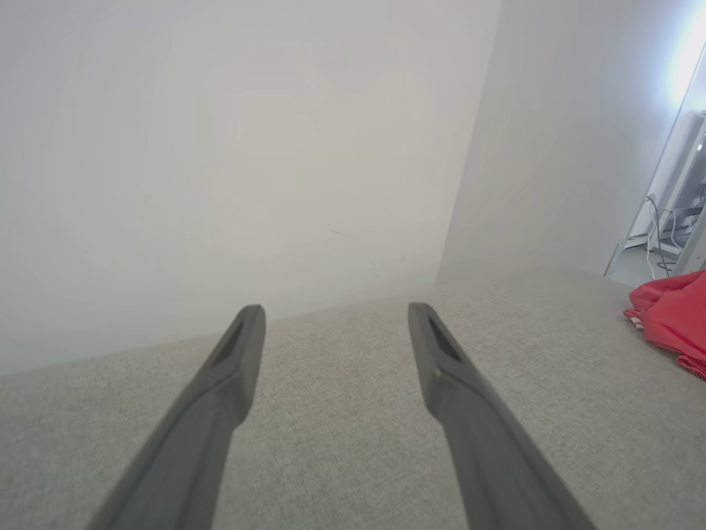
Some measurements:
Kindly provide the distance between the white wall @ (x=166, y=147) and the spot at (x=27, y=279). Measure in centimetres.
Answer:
20 centimeters.
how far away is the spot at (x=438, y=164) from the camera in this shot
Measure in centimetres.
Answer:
61 centimeters.
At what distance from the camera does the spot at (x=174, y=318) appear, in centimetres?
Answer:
46 centimeters.
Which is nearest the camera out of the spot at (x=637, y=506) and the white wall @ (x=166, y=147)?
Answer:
The spot at (x=637, y=506).
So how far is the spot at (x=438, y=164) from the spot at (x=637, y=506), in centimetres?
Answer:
52 centimeters.
